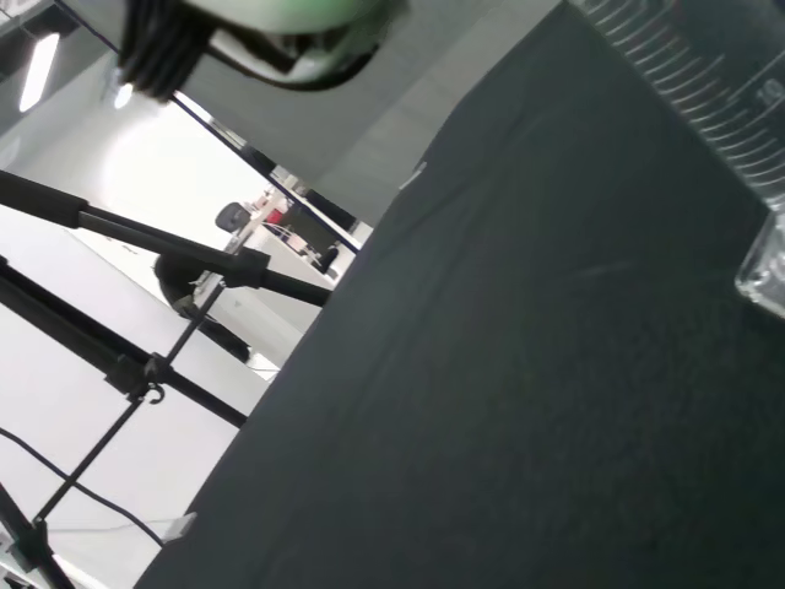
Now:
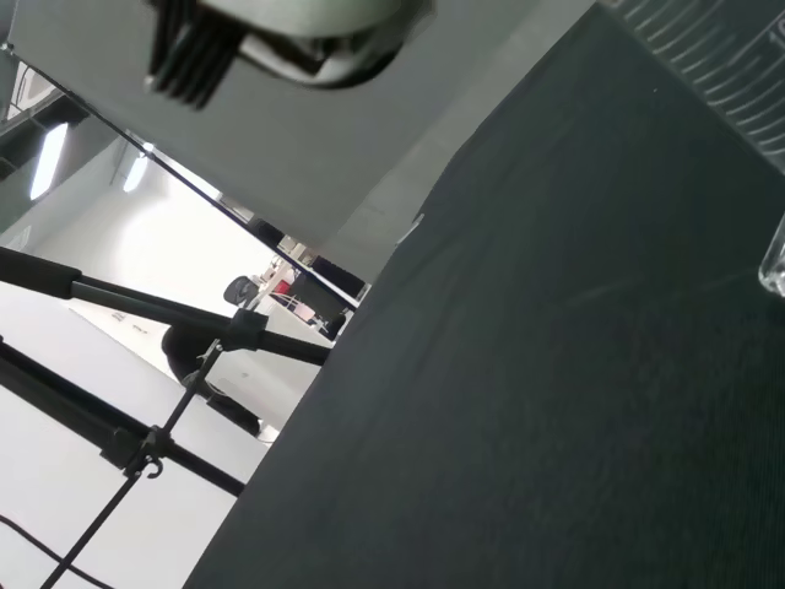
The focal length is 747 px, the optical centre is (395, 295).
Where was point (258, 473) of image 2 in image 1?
[259, 407]
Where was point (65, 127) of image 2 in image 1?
[56, 37]
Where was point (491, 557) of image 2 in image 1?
[488, 506]
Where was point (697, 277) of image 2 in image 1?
[686, 273]
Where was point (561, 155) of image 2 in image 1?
[567, 124]
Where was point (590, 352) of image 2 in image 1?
[585, 330]
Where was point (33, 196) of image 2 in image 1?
[23, 109]
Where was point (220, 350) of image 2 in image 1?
[223, 286]
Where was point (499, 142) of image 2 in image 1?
[506, 98]
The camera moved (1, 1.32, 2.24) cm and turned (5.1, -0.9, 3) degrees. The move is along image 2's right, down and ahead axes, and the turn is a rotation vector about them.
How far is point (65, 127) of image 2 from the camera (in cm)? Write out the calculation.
In image 1: (56, 37)
Lens distortion: small
With the camera's turn undone = (56, 37) rotated by (-5.1, 0.9, -3) degrees = (67, 128)
Parallax in x = 67 - 65 = 2 px, too small to triangulate
Depth by eye ≈ 692.0 cm
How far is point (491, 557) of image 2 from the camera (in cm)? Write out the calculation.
In image 1: (488, 506)
Lens distortion: small
With the camera's turn undone = (488, 506) rotated by (-5.1, 0.9, -3) degrees = (516, 575)
Parallax in x = 516 - 491 = 25 px
Pixels from centre = 516 - 395 = 121 px
Depth = (focal length * move right - pixels from centre * move ahead) / parallax = (747 * 1 - 121 * 2.24) / 25 = (747 - 271.04) / 25 = 475.96 / 25 = 19.0 cm
